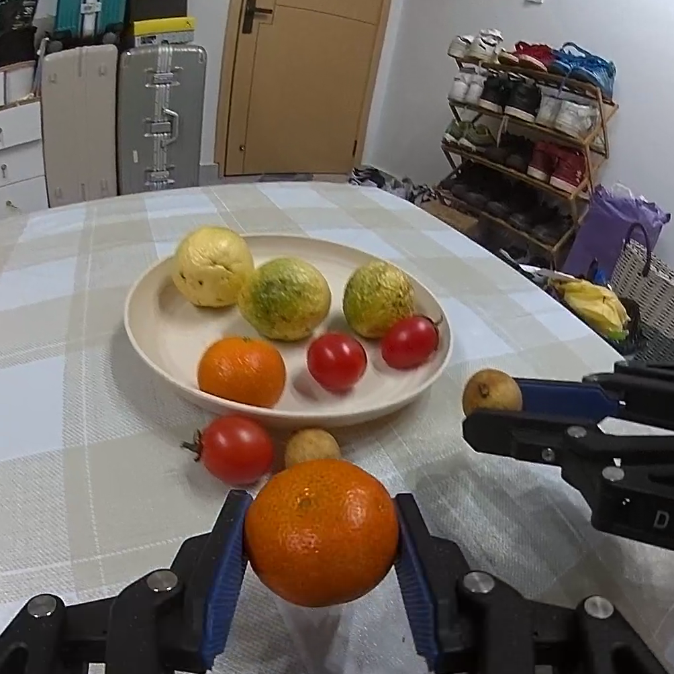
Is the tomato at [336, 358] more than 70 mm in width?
no
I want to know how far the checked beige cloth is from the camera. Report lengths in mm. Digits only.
168
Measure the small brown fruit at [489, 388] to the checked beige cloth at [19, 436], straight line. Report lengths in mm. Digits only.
223
